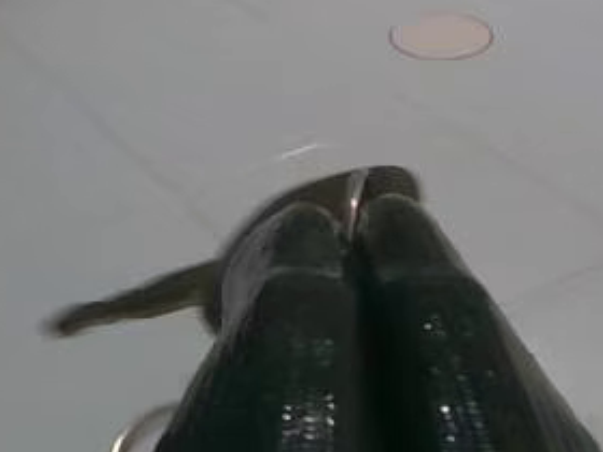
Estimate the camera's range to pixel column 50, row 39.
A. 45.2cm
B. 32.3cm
A
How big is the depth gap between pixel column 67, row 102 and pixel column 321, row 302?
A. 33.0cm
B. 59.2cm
A
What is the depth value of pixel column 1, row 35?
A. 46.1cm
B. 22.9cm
A
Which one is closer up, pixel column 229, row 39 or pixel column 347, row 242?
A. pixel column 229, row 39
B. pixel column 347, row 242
B
